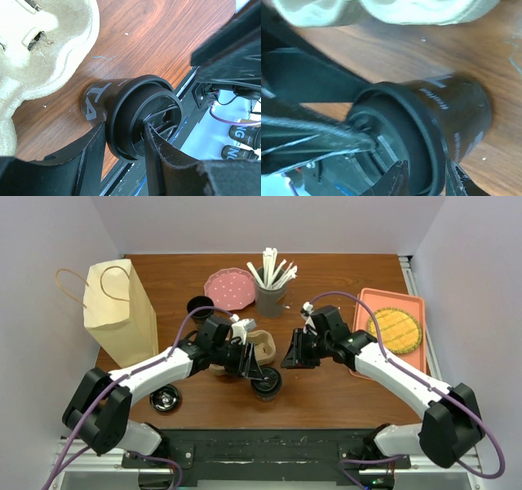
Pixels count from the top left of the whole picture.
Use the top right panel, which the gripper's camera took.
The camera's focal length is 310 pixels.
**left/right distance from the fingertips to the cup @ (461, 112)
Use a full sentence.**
In the left-right direction, the cup @ (461, 112) is displaced from the claw by 2.5 centimetres right.

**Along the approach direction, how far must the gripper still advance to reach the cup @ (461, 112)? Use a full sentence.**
The remaining forward travel before the fingers are even with the cup @ (461, 112) is 6.5 centimetres.

